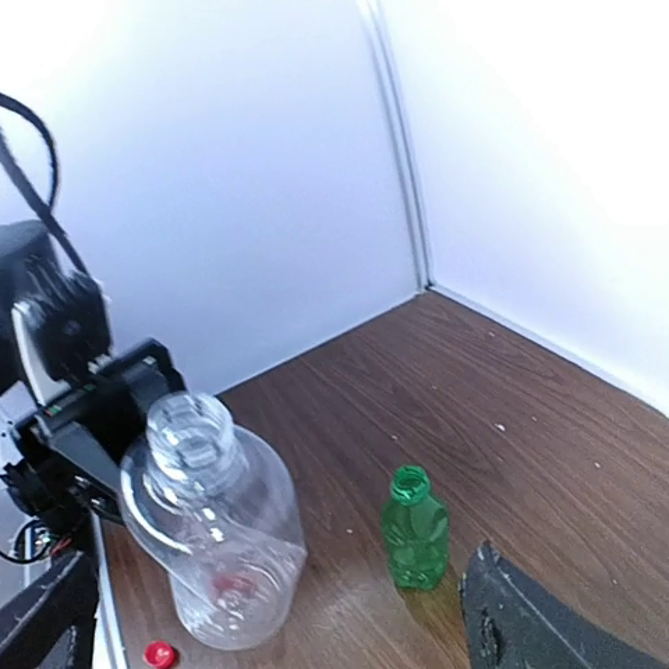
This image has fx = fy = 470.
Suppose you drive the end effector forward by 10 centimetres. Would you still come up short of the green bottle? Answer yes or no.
yes

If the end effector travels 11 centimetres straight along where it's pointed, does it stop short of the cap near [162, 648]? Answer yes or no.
yes

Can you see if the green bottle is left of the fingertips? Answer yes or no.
no

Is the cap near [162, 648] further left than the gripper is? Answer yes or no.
yes

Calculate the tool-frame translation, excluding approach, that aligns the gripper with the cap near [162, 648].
left by 11.7 centimetres; down by 37.8 centimetres

